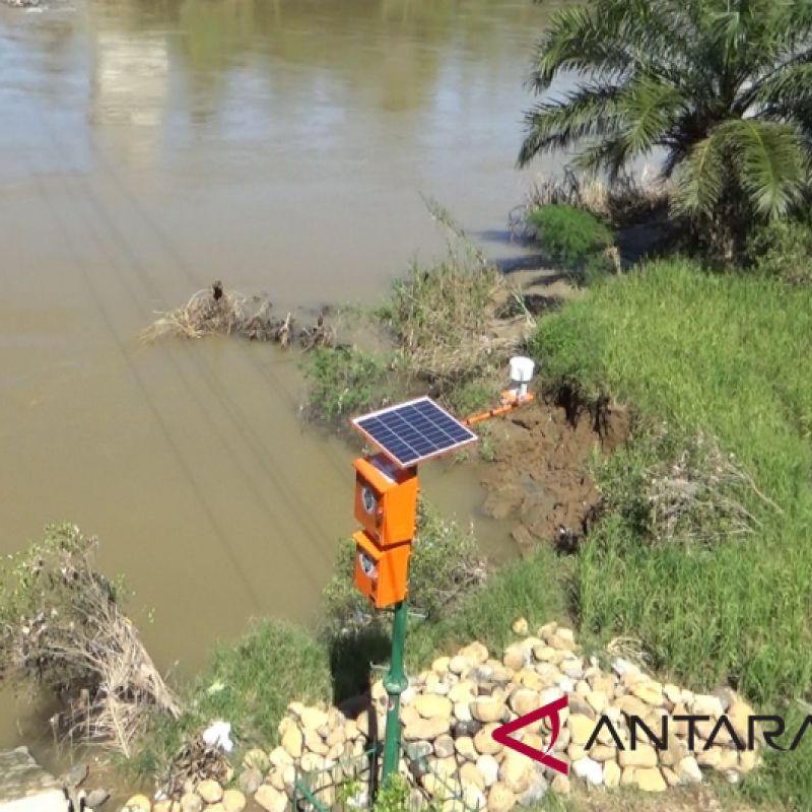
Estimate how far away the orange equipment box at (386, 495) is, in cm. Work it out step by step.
Opposite edges: (380, 454), (380, 547)
Physical size ≈ 33.5 cm
Size in pixels = 547 - 454 = 93 px
Focal length ≈ 1110 px
Distance = focal length · physical size / size in pixels = 1110 · 33.5 / 93 = 399.8 cm
